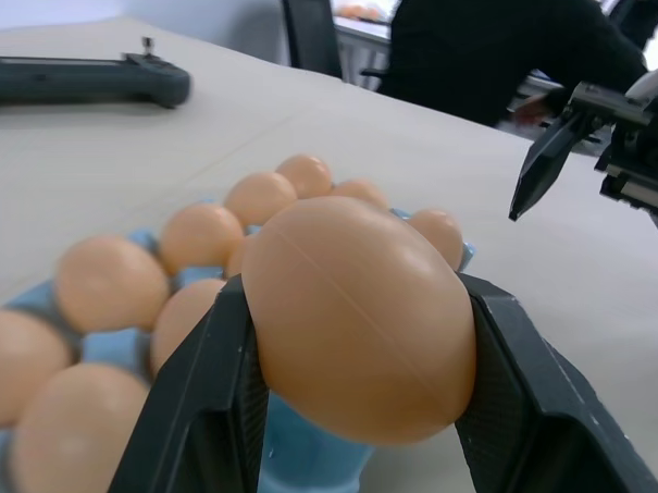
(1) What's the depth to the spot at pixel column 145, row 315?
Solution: 17.3 centimeters.
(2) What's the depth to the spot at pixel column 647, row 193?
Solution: 19.8 centimeters.
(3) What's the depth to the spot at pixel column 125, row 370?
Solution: 14.3 centimeters.
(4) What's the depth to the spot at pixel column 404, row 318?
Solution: 6.9 centimeters.
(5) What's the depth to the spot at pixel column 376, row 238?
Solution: 7.4 centimeters.
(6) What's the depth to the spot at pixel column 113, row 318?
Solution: 16.6 centimeters.
